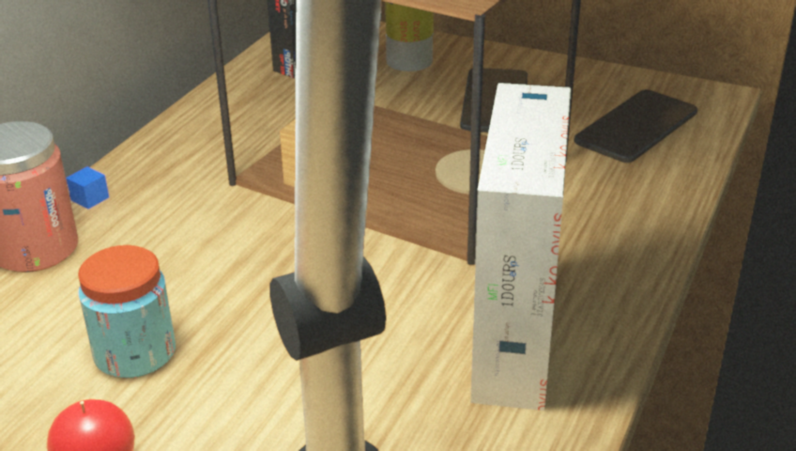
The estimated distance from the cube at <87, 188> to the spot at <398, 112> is 0.371 m.
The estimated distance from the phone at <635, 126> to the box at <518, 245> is 0.506 m.
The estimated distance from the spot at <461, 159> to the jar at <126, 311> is 0.447 m.
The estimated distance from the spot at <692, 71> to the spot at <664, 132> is 0.289 m.
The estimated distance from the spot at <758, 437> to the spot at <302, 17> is 1.799 m.
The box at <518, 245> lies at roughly 0.781 m from the camera.
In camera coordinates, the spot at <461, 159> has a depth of 1.175 m.
